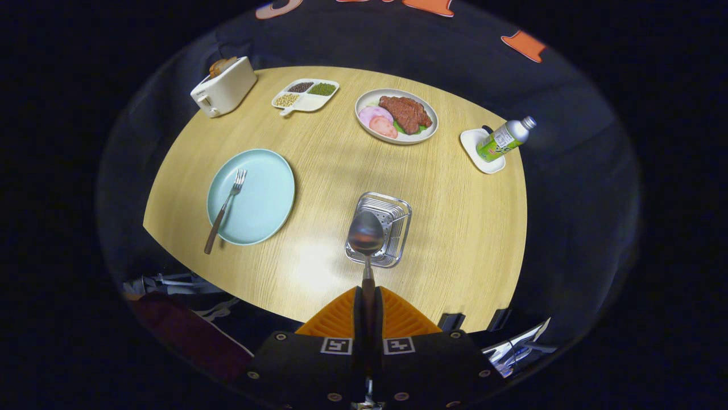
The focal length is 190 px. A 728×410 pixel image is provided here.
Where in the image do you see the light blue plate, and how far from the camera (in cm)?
[259,196], 31.7 cm

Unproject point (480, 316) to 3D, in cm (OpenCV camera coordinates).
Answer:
(26.4, 28.2, 31.7)

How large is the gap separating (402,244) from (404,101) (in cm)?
38.3

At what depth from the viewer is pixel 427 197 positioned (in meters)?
0.355

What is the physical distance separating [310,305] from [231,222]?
24.0cm

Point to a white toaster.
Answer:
(223, 86)

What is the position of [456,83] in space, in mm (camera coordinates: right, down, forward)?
(313, -532, 453)

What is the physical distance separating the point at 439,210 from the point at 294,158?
317 mm

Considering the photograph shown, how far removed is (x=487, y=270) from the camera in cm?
34.0

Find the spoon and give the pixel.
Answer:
(365,233)

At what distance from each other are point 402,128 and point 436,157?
0.104 meters

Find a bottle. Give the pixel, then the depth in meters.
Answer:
(505, 138), 0.276 meters

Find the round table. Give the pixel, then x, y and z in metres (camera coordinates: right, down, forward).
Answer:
[318,154], at (-0.103, -0.137, 0.353)

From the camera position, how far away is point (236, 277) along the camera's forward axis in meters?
0.288

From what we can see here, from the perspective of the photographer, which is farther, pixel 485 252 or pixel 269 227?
pixel 485 252

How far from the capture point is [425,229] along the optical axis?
34.2 centimetres

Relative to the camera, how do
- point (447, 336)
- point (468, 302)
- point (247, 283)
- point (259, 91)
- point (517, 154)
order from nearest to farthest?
1. point (447, 336)
2. point (247, 283)
3. point (468, 302)
4. point (259, 91)
5. point (517, 154)

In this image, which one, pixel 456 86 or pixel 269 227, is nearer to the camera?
pixel 269 227

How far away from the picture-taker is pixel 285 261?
1.009 feet

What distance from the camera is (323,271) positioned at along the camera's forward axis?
0.312 meters

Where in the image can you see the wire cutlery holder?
(392, 213)

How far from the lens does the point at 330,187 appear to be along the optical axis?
1.127 feet

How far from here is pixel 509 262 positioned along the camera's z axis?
35.1 centimetres
